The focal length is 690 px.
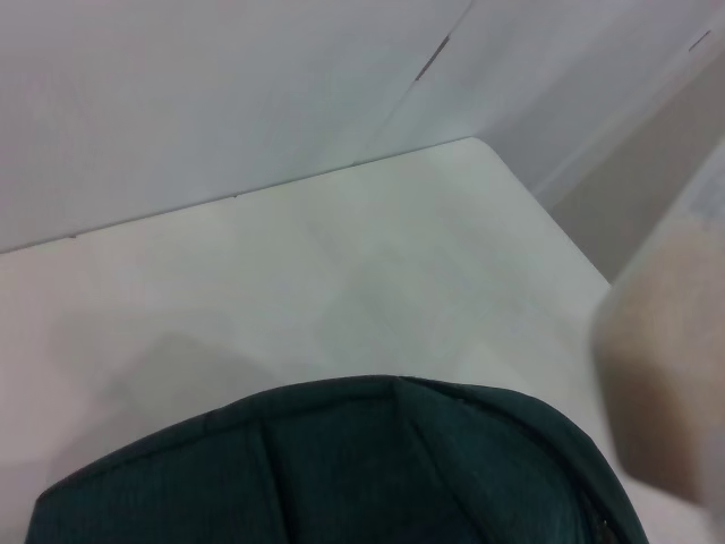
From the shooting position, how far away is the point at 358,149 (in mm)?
604

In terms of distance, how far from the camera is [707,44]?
1177 mm

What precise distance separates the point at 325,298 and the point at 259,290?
5.5 centimetres

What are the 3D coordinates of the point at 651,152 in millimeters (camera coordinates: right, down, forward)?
(640, -267, 1506)

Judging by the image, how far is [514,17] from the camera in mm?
571

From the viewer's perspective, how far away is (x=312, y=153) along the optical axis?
55.4 centimetres

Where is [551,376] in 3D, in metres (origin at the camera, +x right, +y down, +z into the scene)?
(0.172, 0.089, 0.611)

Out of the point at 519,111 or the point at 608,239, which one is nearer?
the point at 519,111

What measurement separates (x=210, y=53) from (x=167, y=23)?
1.61 inches

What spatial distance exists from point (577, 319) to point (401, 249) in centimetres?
20.9

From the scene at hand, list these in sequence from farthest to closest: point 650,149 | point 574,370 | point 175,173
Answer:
point 650,149 > point 574,370 > point 175,173

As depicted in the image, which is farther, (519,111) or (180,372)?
(519,111)

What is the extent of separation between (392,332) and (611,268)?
4.083 feet

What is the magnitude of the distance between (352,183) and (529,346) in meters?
0.216

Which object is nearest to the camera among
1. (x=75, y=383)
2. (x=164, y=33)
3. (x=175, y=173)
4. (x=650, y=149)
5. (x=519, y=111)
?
(x=164, y=33)

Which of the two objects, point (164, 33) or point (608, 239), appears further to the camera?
point (608, 239)

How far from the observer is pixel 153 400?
401mm

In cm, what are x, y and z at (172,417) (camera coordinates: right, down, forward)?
(-10.6, 8.2, 40.1)

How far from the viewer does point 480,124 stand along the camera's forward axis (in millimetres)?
760

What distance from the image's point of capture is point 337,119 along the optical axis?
20.81 inches

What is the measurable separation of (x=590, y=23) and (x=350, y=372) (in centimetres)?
45.4

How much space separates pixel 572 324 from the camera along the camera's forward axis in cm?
67.8

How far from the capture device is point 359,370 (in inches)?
19.59
